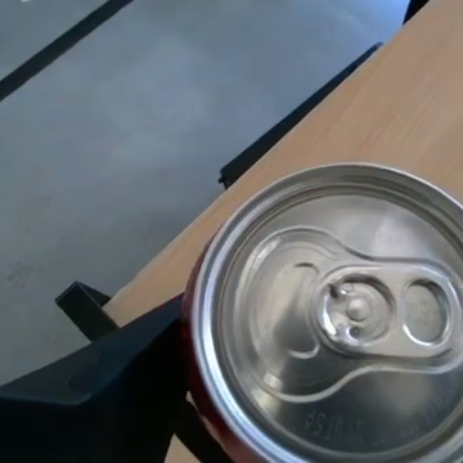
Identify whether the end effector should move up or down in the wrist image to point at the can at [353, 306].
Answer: Up
